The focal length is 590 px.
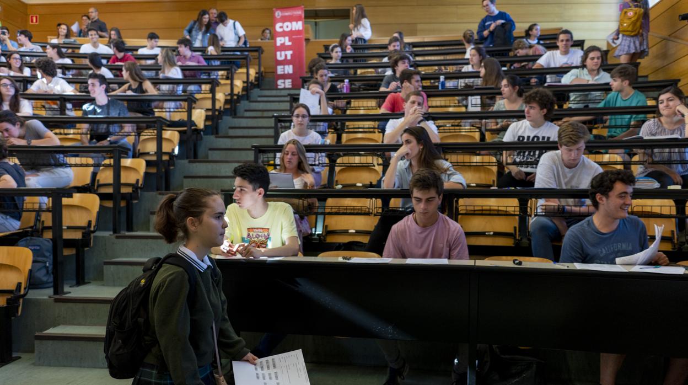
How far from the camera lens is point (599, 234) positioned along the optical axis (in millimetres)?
2959

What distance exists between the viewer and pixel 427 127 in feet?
15.6

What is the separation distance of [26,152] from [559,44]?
20.5ft

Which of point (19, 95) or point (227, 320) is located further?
point (19, 95)

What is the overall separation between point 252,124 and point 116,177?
2971 mm

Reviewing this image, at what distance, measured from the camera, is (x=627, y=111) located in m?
4.84

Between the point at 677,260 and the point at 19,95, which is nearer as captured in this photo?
the point at 677,260

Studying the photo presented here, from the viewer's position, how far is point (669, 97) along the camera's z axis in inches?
179

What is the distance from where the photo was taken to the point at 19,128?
4.84m

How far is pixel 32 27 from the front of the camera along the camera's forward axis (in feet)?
42.8

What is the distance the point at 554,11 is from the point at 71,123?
370 inches

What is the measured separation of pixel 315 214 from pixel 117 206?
62.6 inches

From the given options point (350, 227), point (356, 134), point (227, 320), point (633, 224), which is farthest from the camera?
point (356, 134)

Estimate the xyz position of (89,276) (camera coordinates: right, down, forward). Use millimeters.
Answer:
(-1861, 610, 4277)

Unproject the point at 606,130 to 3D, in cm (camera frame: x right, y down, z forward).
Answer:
(248, -58, 555)

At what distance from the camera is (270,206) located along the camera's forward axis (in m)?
3.41

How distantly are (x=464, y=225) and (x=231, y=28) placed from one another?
794 cm

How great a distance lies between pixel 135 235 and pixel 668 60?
668cm

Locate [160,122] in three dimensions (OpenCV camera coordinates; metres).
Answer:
(-1.58, -0.61, 5.07)

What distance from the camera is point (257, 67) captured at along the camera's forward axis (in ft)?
34.6

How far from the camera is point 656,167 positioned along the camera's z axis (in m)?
4.05

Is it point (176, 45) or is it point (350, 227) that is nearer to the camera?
point (350, 227)

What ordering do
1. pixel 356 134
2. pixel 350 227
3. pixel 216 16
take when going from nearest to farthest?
pixel 350 227 → pixel 356 134 → pixel 216 16
